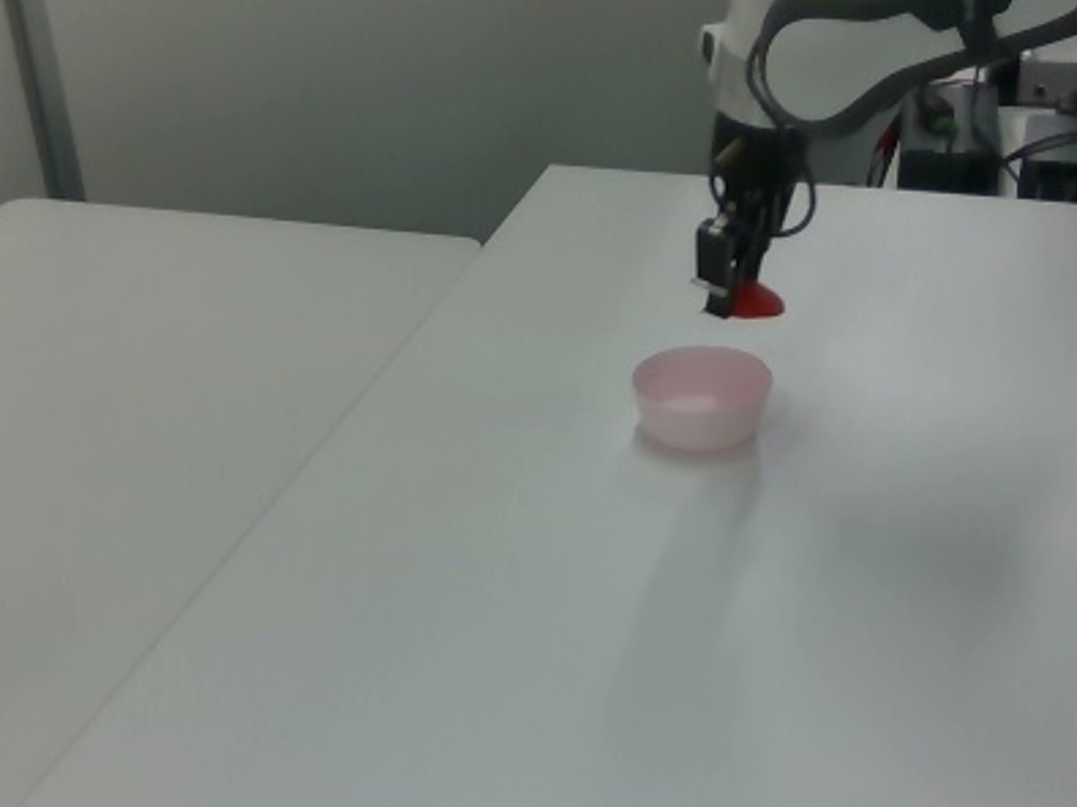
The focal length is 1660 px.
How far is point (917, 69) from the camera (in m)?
1.05
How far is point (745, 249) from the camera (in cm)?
133.0
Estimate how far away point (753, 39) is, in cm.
120.2
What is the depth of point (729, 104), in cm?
124.5
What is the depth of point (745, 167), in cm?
127.4
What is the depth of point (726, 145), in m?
1.27
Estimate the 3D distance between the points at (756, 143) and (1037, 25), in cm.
28.4
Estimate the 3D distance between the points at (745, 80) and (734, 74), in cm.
1.0
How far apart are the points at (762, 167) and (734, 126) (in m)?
0.04
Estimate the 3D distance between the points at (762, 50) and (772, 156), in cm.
15.7
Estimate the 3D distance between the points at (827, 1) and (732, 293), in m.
0.32
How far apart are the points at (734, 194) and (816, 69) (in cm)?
21.6
